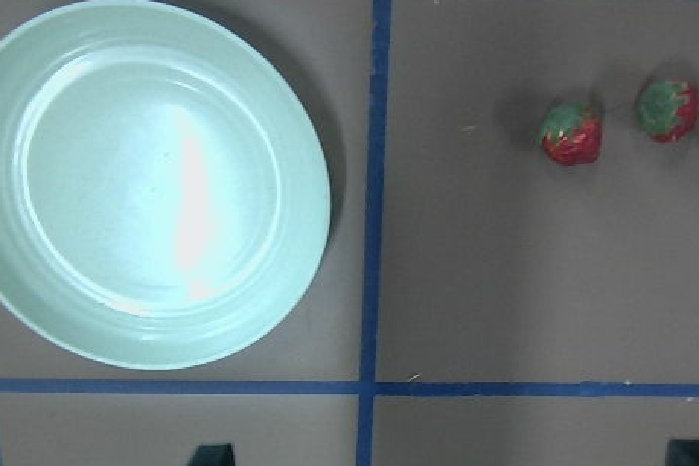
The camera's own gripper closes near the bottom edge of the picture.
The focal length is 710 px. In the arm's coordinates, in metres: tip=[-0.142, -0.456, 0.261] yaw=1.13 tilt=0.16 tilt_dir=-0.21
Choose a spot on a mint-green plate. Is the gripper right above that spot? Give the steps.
Mint-green plate: at (139, 197)
Spot straight below the gripper: (409, 187)
Offset right in the image ≈ -0.148 m
Offset up in the image ≈ 0.001 m
Image right, in the arm's axes = (cos(yaw), sin(yaw)) = (cos(1.13), sin(1.13)) = (0.427, 0.904)
Image up, in the arm's axes = (-sin(yaw), cos(yaw)) = (-0.904, 0.427)
Move = offset right * image right + offset up * image up = -0.148 * (0.427, 0.904) + 0.001 * (-0.904, 0.427) = (-0.064, -0.133) m
New position = tip + move = (-0.142, -0.456) + (-0.064, -0.133) = (-0.206, -0.589) m
Length of the move = sqrt((-0.064)^2 + (-0.133)^2) = 0.148 m
Lined up (within 0.02 m)? 0.148 >= 0.02, so no
